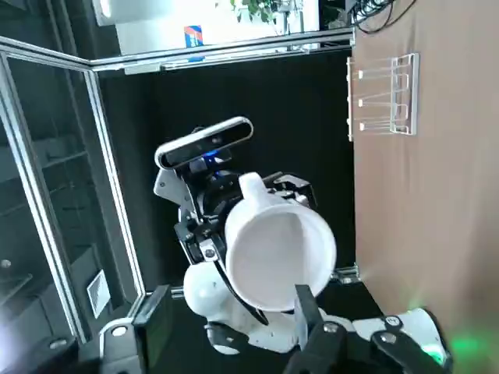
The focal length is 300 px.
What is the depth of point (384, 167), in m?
1.125
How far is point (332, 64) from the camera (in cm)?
131.8
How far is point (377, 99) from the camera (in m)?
1.094
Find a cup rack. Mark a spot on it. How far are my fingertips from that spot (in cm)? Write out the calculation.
Where the fingertips would meet: pixel (233, 294), depth ~ 15.6 cm
Cup rack: pixel (383, 93), depth ~ 105.1 cm
Forward = object depth - fingertip depth = 105.1 - 15.6 = 89.5 cm
Right of the fingertips ~ 47.3 cm
Down from the fingertips ~ -38.6 cm
Total distance = sqrt(forward**2 + right**2 + down**2) = sqrt(89.5**2 + 47.3**2 + (-38.6)**2) = 108.3 cm
